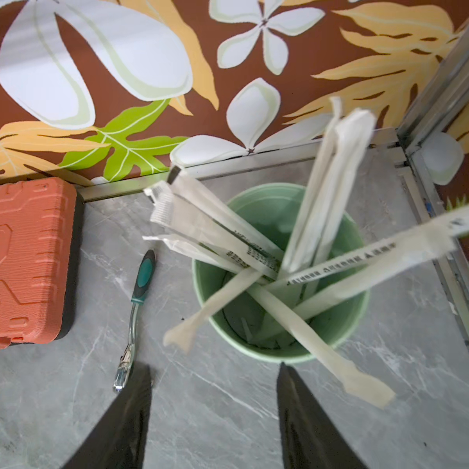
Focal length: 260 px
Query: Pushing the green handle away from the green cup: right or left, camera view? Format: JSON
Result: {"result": "left"}
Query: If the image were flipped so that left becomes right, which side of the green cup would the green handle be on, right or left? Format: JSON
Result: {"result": "right"}
